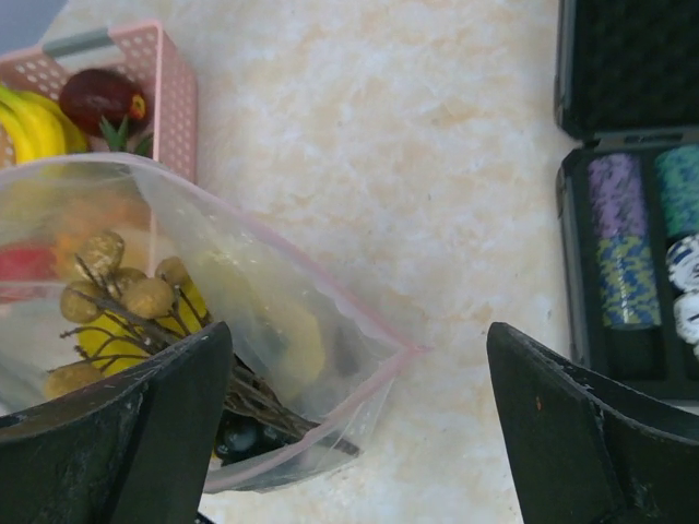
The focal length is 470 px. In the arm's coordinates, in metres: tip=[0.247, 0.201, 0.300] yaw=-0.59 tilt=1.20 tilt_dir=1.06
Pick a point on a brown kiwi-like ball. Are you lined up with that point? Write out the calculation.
Brown kiwi-like ball: at (147, 299)
Spot straight below the gripper: (426, 390)
Offset right in the image: about -0.118 m
Offset up in the image: about 0.028 m
Image right, in the arm's axes = (cos(yaw), sin(yaw)) = (cos(-0.59), sin(-0.59)) = (0.831, -0.556)
Image up, in the arm's axes = (-sin(yaw), cos(yaw)) = (0.556, 0.831)
Move = offset right * image right + offset up * image up = -0.118 * (0.831, -0.556) + 0.028 * (0.556, 0.831) = (-0.082, 0.089) m
Goal = tip + move = (0.247, 0.201) + (-0.082, 0.089) = (0.165, 0.290) m
Distance to move = sqrt((-0.082)^2 + 0.089^2) = 0.121 m
Lined up (within 0.02 m)? 0.121 >= 0.02, so no
